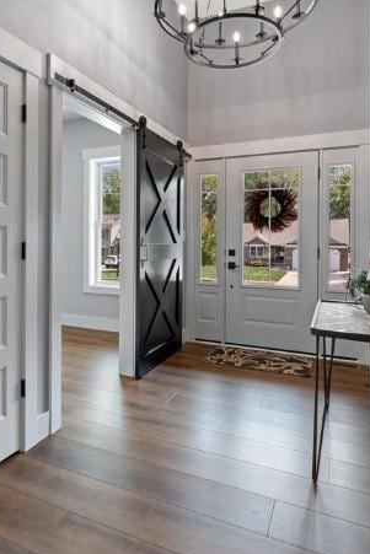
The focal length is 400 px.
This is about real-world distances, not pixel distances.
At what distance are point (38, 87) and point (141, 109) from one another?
5.03ft

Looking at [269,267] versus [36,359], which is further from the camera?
[269,267]

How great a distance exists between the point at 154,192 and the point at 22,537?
9.53 ft

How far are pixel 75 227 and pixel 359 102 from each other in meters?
3.98

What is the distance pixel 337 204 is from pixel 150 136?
2144 mm

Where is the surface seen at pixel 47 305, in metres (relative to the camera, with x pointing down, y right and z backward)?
(0.17, -0.90, -2.60)

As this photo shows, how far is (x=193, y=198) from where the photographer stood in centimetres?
499

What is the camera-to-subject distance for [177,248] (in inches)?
181

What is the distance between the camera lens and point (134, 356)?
12.3 feet

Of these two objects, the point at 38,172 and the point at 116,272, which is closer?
the point at 38,172

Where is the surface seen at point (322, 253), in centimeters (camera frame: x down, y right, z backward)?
(-28, 147, -455)

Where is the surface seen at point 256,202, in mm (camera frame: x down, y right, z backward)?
(-898, 815, -4739)

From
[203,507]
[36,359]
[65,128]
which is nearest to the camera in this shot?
[203,507]

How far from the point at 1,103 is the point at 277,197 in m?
3.28

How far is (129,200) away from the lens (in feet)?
12.0

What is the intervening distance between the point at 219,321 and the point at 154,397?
183 centimetres

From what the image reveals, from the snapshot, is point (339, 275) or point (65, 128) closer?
point (339, 275)

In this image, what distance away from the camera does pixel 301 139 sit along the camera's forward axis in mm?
4471

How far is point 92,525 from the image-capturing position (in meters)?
1.91

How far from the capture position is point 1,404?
2.33 metres

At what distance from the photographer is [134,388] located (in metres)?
3.56

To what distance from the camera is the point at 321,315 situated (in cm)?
264

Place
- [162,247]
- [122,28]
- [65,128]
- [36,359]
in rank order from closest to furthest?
[36,359] → [122,28] → [162,247] → [65,128]
